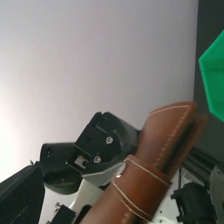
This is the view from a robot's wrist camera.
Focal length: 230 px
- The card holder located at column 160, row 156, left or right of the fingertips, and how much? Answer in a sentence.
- The off-center distance of the card holder located at column 160, row 156 from the gripper centerline is 1.8 centimeters right.
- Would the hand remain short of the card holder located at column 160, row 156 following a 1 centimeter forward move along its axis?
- yes
